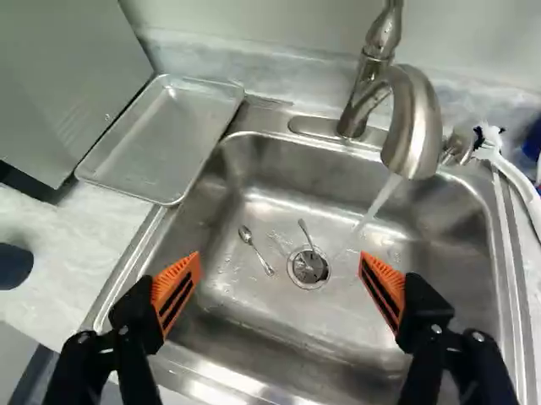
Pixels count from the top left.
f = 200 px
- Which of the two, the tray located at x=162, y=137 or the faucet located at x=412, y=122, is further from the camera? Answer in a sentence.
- From the camera's viewpoint, the farther of the tray located at x=162, y=137 and the faucet located at x=412, y=122 is the tray.
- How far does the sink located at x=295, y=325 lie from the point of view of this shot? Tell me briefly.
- The sink located at x=295, y=325 is at a depth of 18.4in.
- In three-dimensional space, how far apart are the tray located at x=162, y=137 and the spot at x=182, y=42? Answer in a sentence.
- Measured point to point, the tray located at x=162, y=137 and the spot at x=182, y=42 are 8.4in apart.
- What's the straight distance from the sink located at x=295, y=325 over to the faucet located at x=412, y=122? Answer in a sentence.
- The Euclidean distance from the sink located at x=295, y=325 to the faucet located at x=412, y=122 measures 18.0in.
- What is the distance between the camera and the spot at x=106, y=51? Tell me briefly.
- From the lens, the spot at x=106, y=51 is about 14.2in away.
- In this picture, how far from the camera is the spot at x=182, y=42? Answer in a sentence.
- From where the picture was taken, the spot at x=182, y=42 is about 17.1in away.
